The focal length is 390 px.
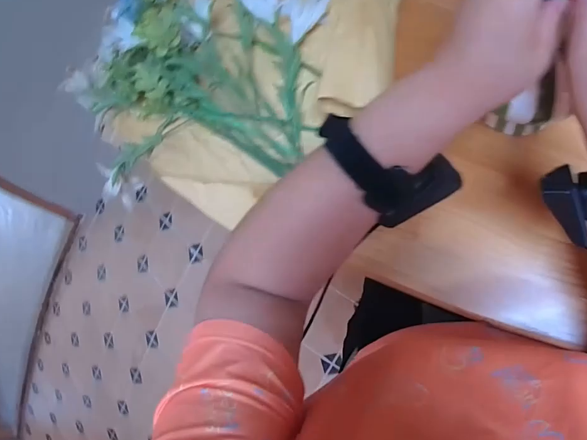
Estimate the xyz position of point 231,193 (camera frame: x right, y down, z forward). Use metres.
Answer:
(-0.073, -0.028, 0.452)

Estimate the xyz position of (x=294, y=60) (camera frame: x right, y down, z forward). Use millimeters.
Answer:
(-6, -197, 461)

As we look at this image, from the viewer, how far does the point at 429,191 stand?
0.276m

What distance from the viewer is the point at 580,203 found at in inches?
8.75

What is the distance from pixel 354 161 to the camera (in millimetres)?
238

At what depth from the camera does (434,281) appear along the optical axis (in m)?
0.376

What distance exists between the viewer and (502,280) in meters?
0.353

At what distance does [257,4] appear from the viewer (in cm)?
48.2

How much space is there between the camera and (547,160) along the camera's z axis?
0.361m

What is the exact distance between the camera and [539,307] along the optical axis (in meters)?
0.330

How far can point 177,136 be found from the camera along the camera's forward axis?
1.672 ft

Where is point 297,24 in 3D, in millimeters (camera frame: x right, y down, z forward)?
(-7, -243, 450)

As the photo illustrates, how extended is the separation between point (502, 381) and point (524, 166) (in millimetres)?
261
